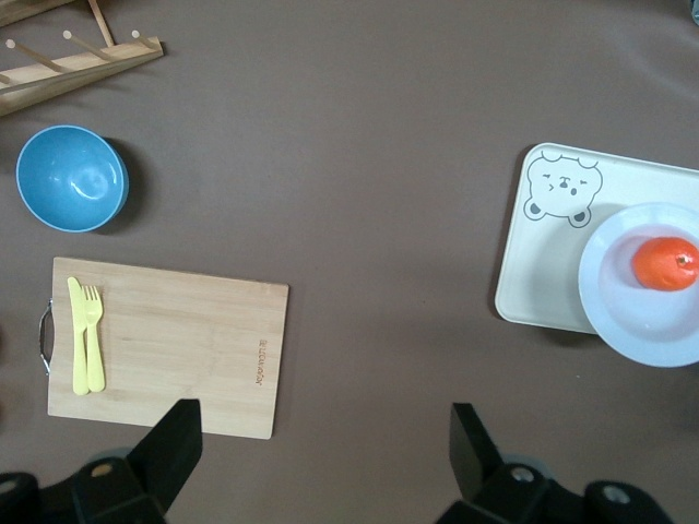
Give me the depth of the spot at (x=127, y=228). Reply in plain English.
About 59.8 centimetres.
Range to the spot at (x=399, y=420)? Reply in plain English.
65.6 centimetres from the camera.
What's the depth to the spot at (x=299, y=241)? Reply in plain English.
It's 61.2 centimetres away.
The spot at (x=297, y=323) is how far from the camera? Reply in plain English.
About 62.8 centimetres from the camera.
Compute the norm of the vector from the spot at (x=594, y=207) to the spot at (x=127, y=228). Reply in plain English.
They're about 68.2 centimetres apart.
